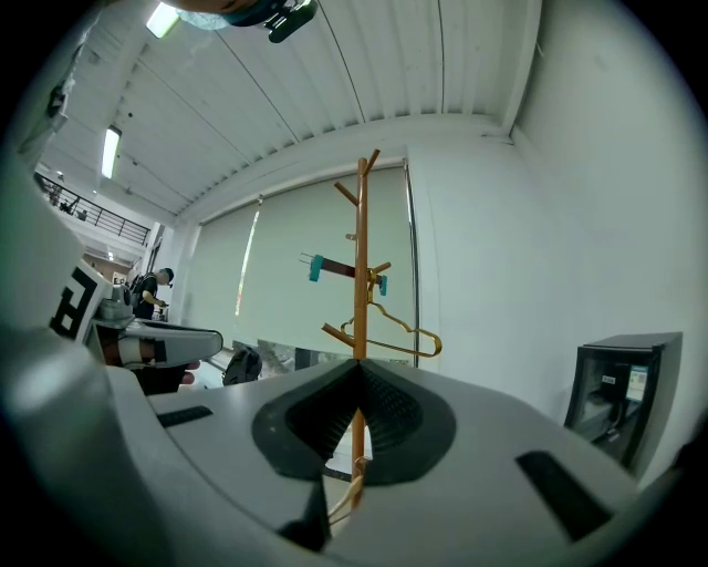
which farther the spot at pixel (480, 247) vs the spot at pixel (353, 177)	The spot at pixel (353, 177)
deeper object, the stand located at (362, 266) vs the spot at pixel (472, 340)	The spot at pixel (472, 340)
larger camera distance the spot at pixel (355, 275) or the spot at pixel (378, 313)	The spot at pixel (378, 313)
distance from camera to the spot at pixel (331, 353)	1166 millimeters
